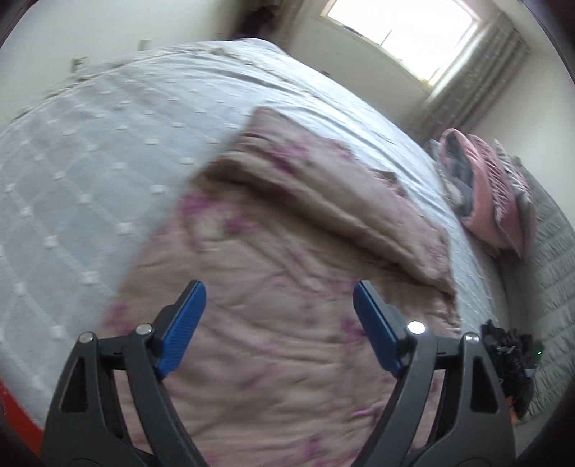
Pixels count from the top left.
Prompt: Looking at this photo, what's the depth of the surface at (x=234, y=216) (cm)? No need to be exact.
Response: 24 centimetres

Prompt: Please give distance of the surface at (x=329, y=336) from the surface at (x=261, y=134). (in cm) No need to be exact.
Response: 29 centimetres

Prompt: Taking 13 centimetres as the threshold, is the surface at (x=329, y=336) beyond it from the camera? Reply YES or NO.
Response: YES

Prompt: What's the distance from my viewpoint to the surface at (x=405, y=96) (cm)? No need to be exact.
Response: 185 centimetres

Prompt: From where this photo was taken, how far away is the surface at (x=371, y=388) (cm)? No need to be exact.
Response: 19 centimetres

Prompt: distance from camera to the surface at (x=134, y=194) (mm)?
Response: 241 millimetres

